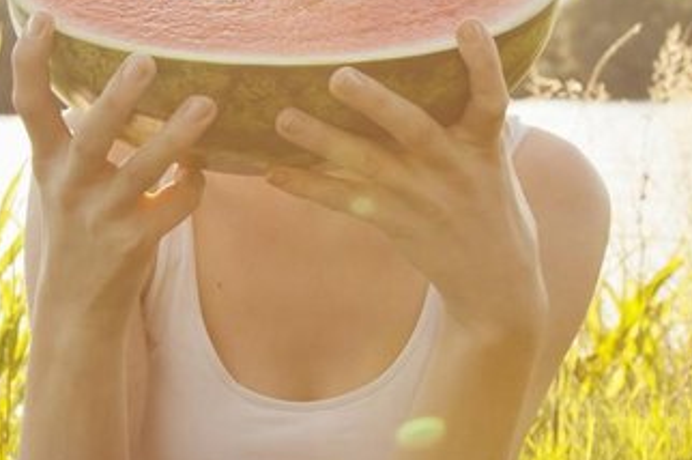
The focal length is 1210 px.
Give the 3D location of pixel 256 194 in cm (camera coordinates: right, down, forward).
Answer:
(-17, -7, 229)

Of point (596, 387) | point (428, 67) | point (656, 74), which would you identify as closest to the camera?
point (428, 67)

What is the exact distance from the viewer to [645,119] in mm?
4924

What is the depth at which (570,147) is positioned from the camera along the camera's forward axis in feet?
7.50

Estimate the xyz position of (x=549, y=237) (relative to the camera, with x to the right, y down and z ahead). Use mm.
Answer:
(361, 12, 2178)

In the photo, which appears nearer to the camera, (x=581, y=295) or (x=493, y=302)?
(x=493, y=302)

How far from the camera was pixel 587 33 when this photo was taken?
19.1 meters

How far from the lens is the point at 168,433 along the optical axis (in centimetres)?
211

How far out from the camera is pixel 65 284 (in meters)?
1.74

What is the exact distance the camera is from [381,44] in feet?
5.25

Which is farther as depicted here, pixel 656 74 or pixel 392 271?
pixel 656 74

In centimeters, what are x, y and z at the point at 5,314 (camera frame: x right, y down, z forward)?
(-82, 20, 298)

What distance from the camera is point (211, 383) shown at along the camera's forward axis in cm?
208

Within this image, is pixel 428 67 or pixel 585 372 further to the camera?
pixel 585 372

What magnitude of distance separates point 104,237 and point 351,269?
673 millimetres

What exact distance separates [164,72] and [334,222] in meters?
0.79

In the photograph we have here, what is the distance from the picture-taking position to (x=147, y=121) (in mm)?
1647

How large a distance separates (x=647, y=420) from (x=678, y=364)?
37.5 inches

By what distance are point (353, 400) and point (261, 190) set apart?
46cm

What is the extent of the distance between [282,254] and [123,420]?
1.73 ft

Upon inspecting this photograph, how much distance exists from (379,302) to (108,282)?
634 millimetres

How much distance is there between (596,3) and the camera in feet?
63.6

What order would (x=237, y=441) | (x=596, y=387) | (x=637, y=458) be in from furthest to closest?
(x=596, y=387)
(x=637, y=458)
(x=237, y=441)
